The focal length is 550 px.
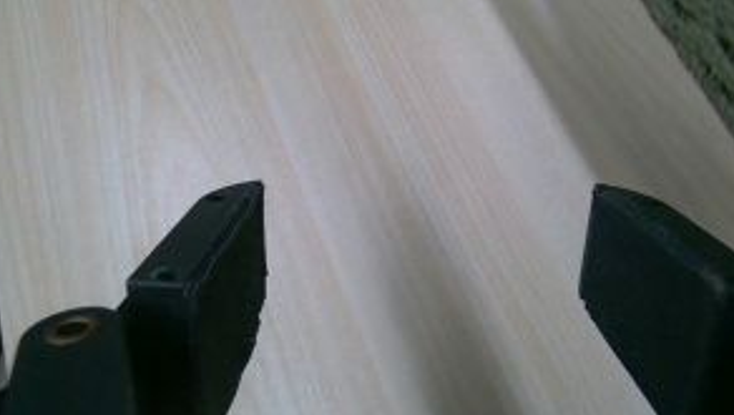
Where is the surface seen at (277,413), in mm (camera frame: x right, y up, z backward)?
(-25, -58, -157)

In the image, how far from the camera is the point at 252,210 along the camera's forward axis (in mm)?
91

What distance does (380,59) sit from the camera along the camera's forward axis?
7.21 inches

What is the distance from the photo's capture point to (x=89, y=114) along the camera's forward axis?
0.643 feet

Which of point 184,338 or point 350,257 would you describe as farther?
point 350,257

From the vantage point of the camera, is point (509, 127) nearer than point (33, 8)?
Yes

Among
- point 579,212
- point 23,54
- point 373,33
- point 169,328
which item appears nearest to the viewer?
point 169,328

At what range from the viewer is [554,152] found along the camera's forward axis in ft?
0.540

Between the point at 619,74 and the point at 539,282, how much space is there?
7.1cm

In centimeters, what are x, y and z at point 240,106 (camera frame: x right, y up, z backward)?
(-4.4, 3.5, -18.7)

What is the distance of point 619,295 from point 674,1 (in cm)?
11.5

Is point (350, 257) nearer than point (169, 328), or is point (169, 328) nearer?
point (169, 328)

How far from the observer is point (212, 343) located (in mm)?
74

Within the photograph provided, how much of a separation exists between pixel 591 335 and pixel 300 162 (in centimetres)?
10.0

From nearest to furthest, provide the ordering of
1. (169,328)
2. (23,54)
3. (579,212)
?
(169,328) → (579,212) → (23,54)

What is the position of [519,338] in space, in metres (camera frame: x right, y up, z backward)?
(0.042, -0.036, -0.152)

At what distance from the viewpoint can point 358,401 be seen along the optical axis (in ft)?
0.507

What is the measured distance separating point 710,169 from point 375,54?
0.355 ft

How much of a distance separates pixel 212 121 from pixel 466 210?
9.1 centimetres

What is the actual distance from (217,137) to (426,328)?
9.3 cm

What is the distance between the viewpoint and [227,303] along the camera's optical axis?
0.079m

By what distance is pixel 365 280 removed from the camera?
0.536 ft

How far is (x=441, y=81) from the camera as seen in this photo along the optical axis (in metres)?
0.177
